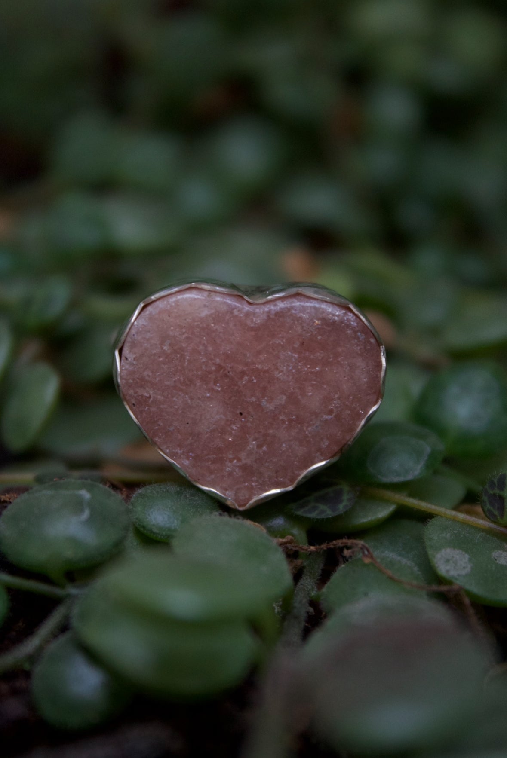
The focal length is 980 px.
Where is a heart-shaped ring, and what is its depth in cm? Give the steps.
Position in the image: (249, 383)
Edges: (115, 374), (381, 388)
Size in pixels = √((381 − 115)² + (388 − 374)²) = 266 px
Real size ≈ 2.3 cm
Depth = focal length × real size ÷ size in pixels = 980 × 2.3 ÷ 266 = 8.5 cm
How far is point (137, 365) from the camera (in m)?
0.09
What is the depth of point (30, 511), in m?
0.08
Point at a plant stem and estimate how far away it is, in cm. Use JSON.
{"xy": [302, 601], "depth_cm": 8.3}
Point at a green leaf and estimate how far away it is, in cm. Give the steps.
Position in the image: (184, 587)
Edges: (104, 577), (277, 597)
Size in pixels = √((277 − 104)² + (597 − 577)²) = 174 px
Real size ≈ 1.2 cm
Depth = focal length × real size ÷ size in pixels = 980 × 1.2 ÷ 174 = 6.8 cm
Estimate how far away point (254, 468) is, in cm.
8.6
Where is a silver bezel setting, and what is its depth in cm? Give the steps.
Position in the image: (252, 298)
Edges: (115, 346), (384, 378)
Size in pixels = √((384 − 115)² + (378 − 346)²) = 271 px
Real size ≈ 2.3 cm
Depth = focal length × real size ÷ size in pixels = 980 × 2.3 ÷ 271 = 8.3 cm
